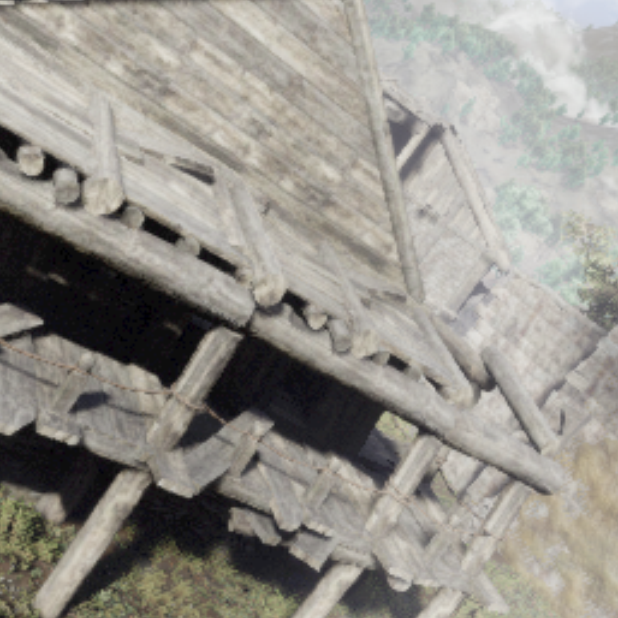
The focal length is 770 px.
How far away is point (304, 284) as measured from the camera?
1041cm

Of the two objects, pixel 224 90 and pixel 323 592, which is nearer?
pixel 224 90

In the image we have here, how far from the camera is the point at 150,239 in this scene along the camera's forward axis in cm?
872

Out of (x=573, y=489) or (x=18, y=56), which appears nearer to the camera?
(x=18, y=56)

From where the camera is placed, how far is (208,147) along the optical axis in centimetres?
1106

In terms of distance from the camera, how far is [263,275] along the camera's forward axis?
927 centimetres

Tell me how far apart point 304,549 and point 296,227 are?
4802 mm

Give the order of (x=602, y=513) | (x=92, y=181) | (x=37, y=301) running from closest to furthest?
(x=92, y=181) → (x=37, y=301) → (x=602, y=513)

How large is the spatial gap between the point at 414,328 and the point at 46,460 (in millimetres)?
6247

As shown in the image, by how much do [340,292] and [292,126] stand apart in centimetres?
249

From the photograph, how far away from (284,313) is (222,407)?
3144mm

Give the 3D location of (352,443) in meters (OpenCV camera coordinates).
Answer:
(0.73, 2.47, 13.87)

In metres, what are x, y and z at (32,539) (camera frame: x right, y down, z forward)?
(-4.09, 3.40, 10.70)

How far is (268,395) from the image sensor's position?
1288 cm

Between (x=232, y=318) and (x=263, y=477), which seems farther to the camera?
(x=263, y=477)

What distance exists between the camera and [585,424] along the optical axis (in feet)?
70.5

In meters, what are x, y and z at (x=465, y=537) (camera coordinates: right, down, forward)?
(4.36, 6.57, 21.96)

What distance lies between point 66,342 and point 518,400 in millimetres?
7877

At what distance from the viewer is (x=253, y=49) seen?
35.2ft

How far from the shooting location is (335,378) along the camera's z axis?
1060 cm

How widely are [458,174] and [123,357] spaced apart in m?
24.6

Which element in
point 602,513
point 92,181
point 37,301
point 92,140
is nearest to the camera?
point 92,181

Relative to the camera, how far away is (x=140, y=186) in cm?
887
